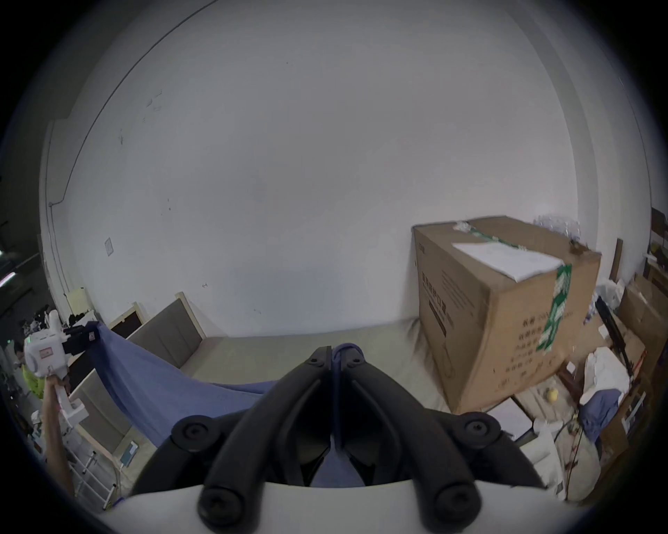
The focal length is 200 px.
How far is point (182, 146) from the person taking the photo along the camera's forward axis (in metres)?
0.800

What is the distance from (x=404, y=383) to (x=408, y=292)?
47.2 cm

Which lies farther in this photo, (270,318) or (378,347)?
(270,318)

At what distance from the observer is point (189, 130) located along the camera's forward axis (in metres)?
0.764

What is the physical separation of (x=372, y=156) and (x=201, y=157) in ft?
2.979

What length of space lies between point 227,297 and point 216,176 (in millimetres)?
719

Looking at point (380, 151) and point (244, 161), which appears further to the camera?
point (244, 161)

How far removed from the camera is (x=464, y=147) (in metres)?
0.685

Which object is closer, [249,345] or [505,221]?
[505,221]

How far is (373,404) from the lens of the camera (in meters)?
0.062

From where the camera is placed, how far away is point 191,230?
985 millimetres

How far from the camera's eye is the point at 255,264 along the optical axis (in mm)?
1016

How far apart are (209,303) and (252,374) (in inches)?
23.87

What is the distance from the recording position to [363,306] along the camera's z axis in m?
1.033

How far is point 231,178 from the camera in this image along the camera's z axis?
0.862m

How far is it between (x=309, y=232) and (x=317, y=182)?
0.781 ft

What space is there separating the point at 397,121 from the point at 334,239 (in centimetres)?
63.1

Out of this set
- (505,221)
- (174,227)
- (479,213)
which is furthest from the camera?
(174,227)

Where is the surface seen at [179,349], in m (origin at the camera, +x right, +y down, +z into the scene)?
(-1.024, 0.549, 0.982)

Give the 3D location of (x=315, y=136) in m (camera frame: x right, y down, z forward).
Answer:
(-0.080, -0.584, 0.762)

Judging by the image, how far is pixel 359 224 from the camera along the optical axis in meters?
0.890

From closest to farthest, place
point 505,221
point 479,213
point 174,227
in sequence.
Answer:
point 505,221
point 479,213
point 174,227

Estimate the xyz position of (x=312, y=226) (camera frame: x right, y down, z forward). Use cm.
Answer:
(-9.9, -19.4, 91.5)
